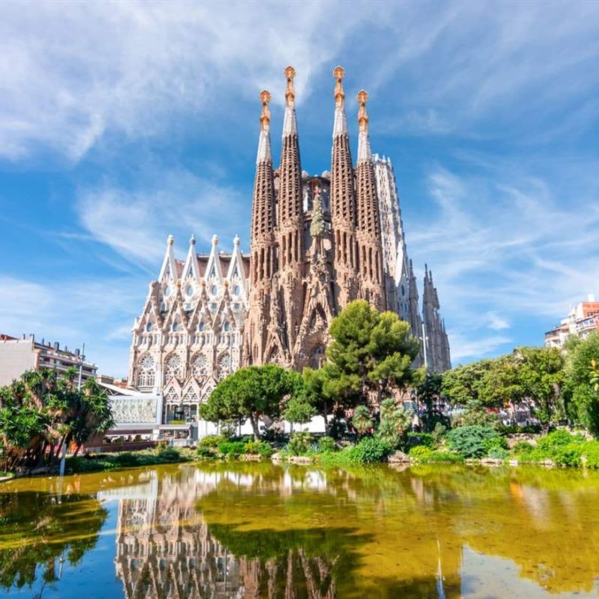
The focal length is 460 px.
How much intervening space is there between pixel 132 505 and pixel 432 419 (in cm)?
2396

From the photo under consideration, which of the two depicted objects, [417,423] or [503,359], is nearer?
[503,359]

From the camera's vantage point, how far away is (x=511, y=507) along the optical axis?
1252cm

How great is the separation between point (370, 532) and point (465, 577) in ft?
9.90

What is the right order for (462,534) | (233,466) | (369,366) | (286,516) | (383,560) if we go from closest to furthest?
(383,560)
(462,534)
(286,516)
(233,466)
(369,366)

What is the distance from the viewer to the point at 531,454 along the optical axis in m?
23.4

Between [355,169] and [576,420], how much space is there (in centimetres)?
3848

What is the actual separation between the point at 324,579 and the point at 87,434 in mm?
20037

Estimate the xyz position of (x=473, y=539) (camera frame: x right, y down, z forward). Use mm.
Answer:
(3545, 4884, 9422)

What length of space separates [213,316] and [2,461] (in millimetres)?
37660

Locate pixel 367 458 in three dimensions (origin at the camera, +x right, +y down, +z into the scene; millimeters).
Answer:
(3731, 8774, 25516)

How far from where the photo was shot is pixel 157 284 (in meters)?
60.9

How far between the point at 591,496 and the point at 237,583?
11.9 m

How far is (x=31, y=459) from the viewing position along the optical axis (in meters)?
22.0

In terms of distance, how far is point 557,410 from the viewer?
1141 inches

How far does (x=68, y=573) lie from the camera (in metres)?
7.93

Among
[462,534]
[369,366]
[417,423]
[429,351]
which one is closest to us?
[462,534]

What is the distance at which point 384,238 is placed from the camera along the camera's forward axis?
227 ft

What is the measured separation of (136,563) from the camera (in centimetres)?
835

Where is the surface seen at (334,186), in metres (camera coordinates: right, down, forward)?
(4.06, -13.06, 53.69)

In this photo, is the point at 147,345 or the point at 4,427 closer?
the point at 4,427

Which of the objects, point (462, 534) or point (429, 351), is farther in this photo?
point (429, 351)

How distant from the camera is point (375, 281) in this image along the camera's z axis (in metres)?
49.7
